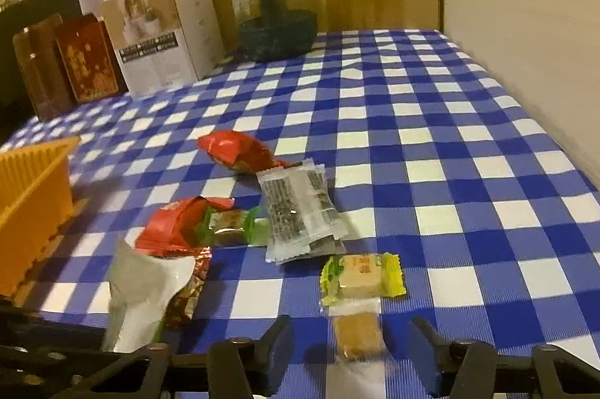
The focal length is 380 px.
Work out how long the yellow-green cake packet is. I need it in inches. Roughly is fine.
2 inches

the yellow-green cake packet, width
I need it in inches. Roughly is fine.
1 inch

Which one is less deep in the scene, the white box at (161, 22) or the yellow-green cake packet?
The yellow-green cake packet

Estimate the camera's range to the red wrapper at (239, 152). I need it in inches. Roughly is fine.
10 inches

Now find how far the yellow-green cake packet at (360, 275) is from the white box at (161, 22). I need it in inches. Roughly is fine.
19 inches

